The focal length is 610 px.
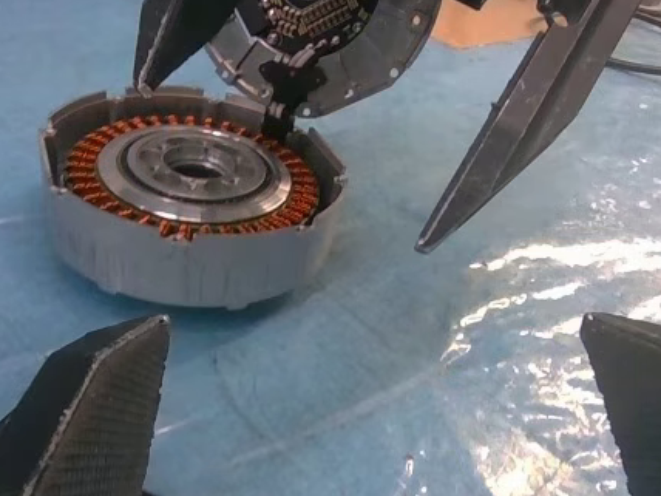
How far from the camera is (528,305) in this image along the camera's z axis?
0.22 m

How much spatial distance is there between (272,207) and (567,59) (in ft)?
0.29

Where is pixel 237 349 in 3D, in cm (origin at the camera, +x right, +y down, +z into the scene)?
(-2.6, 2.9, 16.7)

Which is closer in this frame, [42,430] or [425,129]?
[42,430]

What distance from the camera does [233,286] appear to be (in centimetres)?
16.5

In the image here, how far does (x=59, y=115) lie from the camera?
0.599 ft

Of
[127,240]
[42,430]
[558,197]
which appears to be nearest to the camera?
[42,430]

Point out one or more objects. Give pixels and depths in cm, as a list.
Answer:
- motor housing (193, 207): 17.1 cm

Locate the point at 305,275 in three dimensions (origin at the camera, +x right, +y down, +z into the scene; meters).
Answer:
(-0.008, 0.009, 0.180)

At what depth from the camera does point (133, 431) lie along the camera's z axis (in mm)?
86

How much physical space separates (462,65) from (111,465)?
0.39 m

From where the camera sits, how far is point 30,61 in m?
0.28

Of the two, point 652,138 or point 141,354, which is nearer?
point 141,354

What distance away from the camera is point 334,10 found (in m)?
0.18

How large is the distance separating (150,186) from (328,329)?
0.220 feet

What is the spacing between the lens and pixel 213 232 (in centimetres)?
16.9

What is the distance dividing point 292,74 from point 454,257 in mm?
91

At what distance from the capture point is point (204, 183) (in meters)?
0.18
